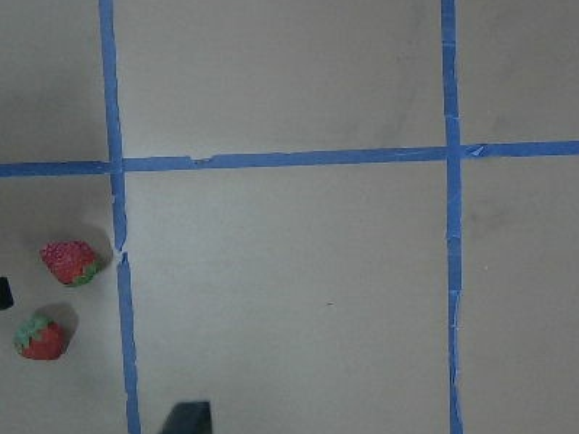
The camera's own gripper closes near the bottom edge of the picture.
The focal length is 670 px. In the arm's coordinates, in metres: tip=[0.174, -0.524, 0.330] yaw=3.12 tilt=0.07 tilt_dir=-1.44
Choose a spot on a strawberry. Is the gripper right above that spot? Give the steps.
Strawberry: at (71, 261)
Going straight down, the gripper lands at: (388, 234)
Error right in the image ≈ -0.220 m
Error up in the image ≈ -0.012 m
Image right, in the arm's axes = (cos(yaw), sin(yaw)) = (cos(3.12), sin(3.12)) = (-1.000, 0.022)
Image up, in the arm's axes = (-sin(yaw), cos(yaw)) = (-0.022, -1.000)
Move = error right × image right + error up × image up = -0.220 × (-1.000, 0.022) + (-0.012) × (-0.022, -1.000) = (0.220, 0.007) m
New position = tip + move = (0.174, -0.524) + (0.220, 0.007) = (0.394, -0.517) m
Length of the move = √(0.220² + 0.007²) = 0.220 m
Lined up (within 0.02 m)? 0.220 ≥ 0.02, so no
